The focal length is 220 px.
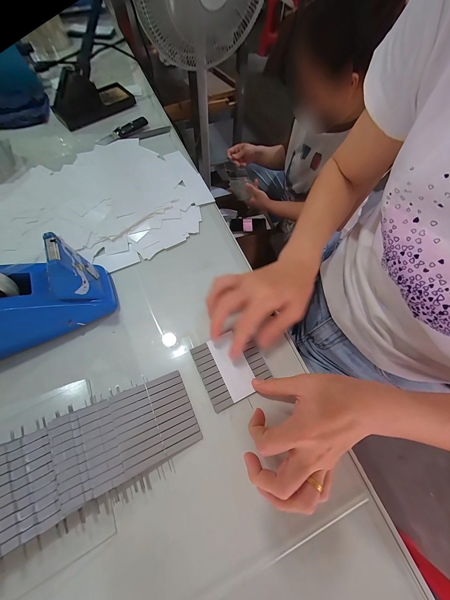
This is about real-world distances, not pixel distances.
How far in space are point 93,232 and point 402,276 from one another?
0.416 meters

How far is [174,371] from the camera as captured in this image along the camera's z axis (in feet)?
0.880

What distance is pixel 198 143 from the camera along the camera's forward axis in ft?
3.817

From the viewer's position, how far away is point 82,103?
45.8 cm

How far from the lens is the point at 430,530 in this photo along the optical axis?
842 millimetres

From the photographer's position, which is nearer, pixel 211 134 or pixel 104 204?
pixel 104 204

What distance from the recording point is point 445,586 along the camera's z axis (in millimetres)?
595

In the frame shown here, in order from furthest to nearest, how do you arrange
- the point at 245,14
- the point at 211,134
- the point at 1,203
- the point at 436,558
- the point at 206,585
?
the point at 211,134
the point at 436,558
the point at 245,14
the point at 1,203
the point at 206,585

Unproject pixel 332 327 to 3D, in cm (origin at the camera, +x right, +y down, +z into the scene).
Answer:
(17.4, 4.5, 36.2)

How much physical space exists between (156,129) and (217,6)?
0.446 metres

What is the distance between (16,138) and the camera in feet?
1.499

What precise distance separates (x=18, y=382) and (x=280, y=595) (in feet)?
1.115

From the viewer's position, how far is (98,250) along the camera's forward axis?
0.341m

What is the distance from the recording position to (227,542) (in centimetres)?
20.6

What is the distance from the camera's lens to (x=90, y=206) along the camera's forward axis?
0.364 metres

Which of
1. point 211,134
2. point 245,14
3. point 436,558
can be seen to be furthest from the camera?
point 211,134

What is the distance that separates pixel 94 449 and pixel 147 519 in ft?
0.276

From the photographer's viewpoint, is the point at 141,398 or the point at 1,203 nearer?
the point at 141,398

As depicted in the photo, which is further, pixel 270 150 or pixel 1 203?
pixel 270 150

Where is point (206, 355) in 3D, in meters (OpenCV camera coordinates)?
(-0.023, 0.069, 0.276)

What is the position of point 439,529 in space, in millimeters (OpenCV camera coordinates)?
(809, 865, 841)

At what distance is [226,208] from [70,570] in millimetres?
1187

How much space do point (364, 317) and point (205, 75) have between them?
3.620 ft
